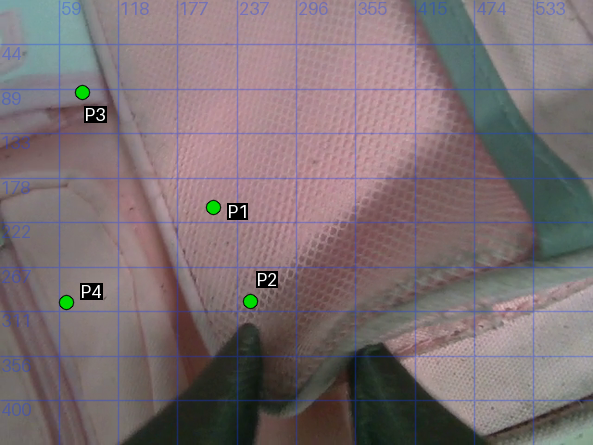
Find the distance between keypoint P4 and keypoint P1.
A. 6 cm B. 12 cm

A

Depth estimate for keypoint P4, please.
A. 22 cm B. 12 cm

B

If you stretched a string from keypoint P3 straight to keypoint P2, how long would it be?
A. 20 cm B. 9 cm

B

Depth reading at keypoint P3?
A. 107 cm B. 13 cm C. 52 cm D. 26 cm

B

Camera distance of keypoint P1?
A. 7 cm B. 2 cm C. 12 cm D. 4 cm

C

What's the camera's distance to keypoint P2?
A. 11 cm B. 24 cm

A

